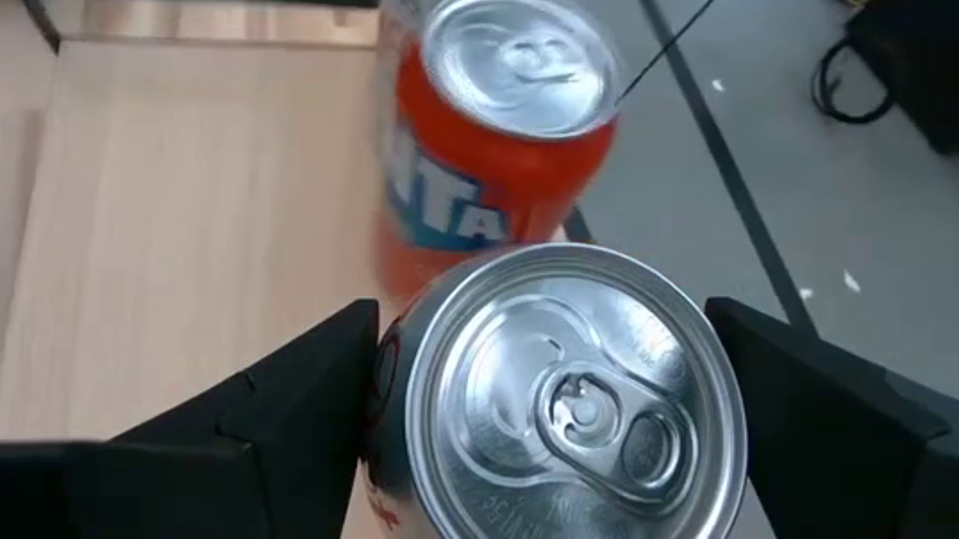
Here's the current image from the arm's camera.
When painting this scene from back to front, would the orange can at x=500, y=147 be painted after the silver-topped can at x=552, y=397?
No
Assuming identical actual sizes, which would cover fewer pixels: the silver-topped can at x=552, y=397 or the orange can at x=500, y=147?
The orange can
